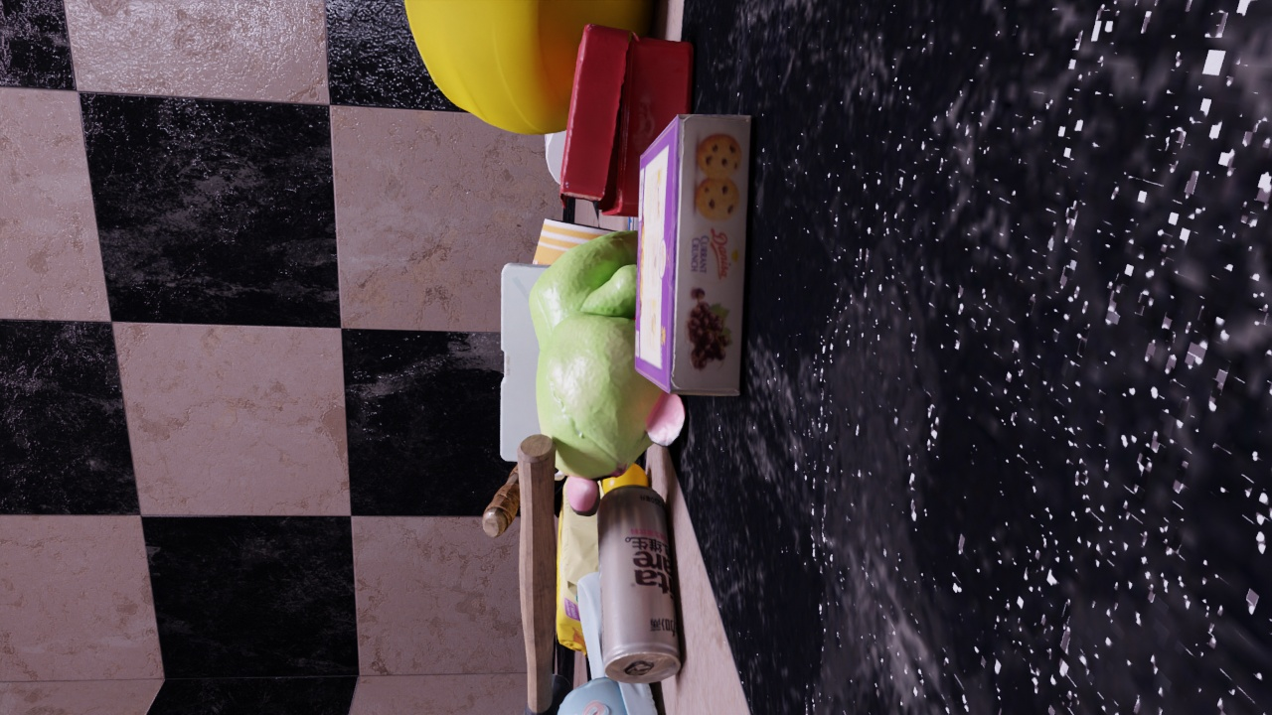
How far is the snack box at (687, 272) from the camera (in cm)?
53.1
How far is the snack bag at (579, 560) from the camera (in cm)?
102.7
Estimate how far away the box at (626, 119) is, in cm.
69.7
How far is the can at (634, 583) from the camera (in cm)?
66.3
